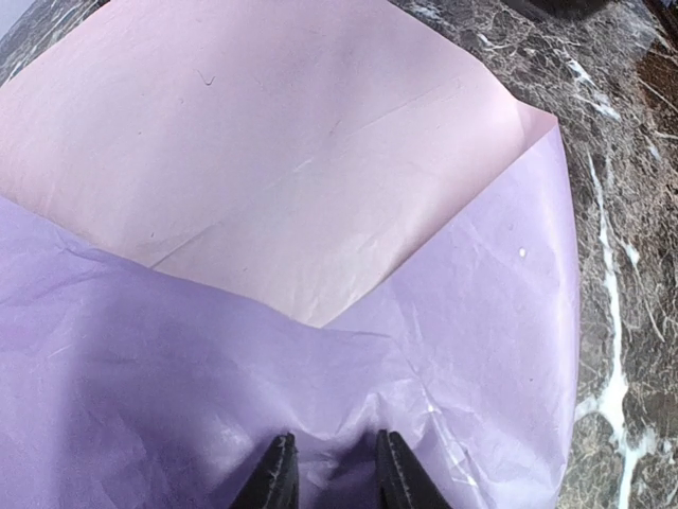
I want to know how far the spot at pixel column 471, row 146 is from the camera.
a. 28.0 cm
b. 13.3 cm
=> b. 13.3 cm
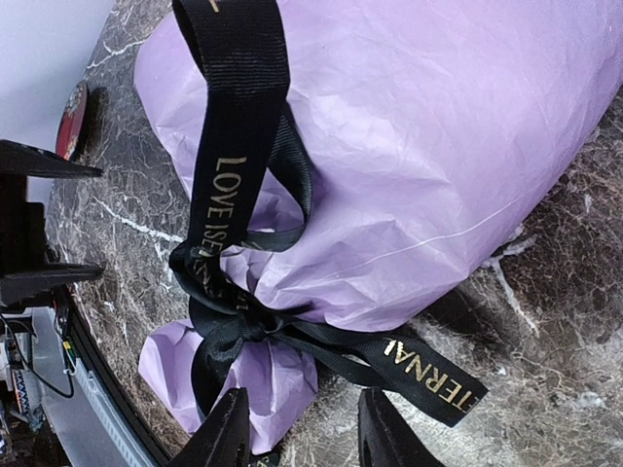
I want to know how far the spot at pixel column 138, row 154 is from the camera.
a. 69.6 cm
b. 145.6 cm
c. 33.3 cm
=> c. 33.3 cm
